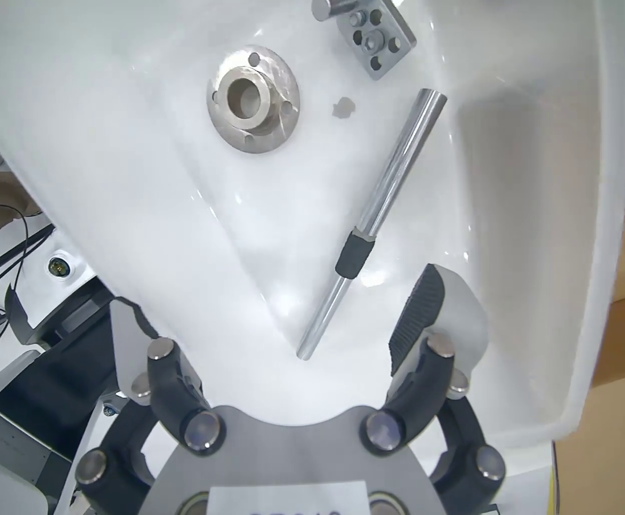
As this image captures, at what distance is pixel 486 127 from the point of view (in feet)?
0.478

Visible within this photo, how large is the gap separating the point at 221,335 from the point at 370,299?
0.150 meters

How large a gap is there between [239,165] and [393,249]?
130 millimetres

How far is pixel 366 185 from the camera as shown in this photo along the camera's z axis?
16.6 cm

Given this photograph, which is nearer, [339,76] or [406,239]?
[339,76]

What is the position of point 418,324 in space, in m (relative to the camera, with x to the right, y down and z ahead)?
(0.037, 0.024, 0.085)

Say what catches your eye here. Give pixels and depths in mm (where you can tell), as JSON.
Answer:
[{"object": "steel rod", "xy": [382, 210], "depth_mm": 161}, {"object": "clear tray", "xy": [607, 190]}]

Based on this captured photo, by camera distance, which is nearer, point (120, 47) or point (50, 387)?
point (120, 47)

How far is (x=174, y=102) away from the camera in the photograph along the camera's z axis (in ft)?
0.479

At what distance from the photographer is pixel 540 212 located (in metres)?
0.168

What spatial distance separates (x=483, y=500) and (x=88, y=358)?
81.7 cm

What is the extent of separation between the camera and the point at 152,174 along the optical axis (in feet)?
0.552

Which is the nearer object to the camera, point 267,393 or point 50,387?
point 267,393

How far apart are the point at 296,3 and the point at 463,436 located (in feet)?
0.676

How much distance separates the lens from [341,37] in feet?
0.418

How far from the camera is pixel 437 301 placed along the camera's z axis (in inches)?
3.34

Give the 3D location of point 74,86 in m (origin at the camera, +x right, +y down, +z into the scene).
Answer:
(-0.160, -0.115, 0.141)

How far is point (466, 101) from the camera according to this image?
14.0 centimetres
